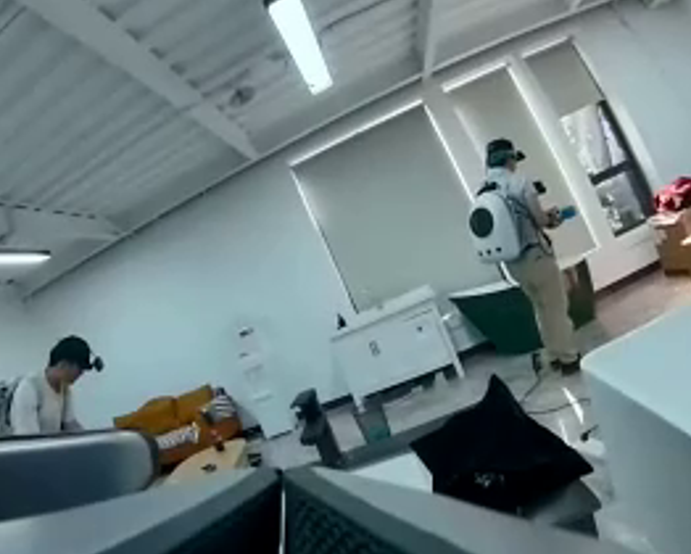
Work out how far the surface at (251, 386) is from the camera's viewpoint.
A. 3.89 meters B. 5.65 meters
A. 3.89 meters
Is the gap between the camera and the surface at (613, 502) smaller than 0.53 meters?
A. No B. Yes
A. No
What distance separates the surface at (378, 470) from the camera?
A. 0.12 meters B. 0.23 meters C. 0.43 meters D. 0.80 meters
D. 0.80 meters
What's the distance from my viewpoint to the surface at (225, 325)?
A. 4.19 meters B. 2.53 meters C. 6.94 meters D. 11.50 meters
A. 4.19 meters
